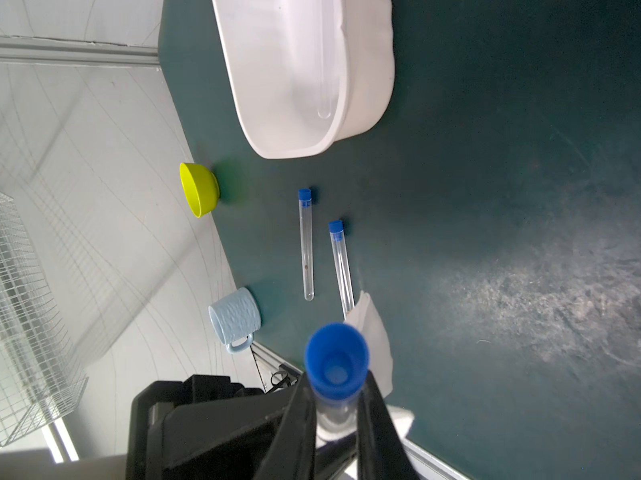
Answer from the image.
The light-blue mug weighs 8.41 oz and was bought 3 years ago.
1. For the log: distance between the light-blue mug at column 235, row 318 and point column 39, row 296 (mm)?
369 mm
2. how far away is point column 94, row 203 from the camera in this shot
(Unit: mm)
610 mm
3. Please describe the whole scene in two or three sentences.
A dark green work surface holds a white plastic tub, two clear tubes with blue caps, a yellow cup, a light-blue mug and some crumpled white material. A black gripper reaches in from the bottom with another blue-capped item between its fingers. Along the left are a pale wall-like surface and a white wire rack.
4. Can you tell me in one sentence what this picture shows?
A black gripper holds a blue-capped tube above a dark green surface where more capped tubes, a white tub, a mug and a small yellow cup are sitting.
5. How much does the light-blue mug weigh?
The light-blue mug weighs 8.41 oz.
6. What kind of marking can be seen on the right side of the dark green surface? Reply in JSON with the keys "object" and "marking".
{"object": "dark green surface", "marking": "pale, scuffed patch"}
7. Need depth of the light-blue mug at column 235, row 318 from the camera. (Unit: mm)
583 mm
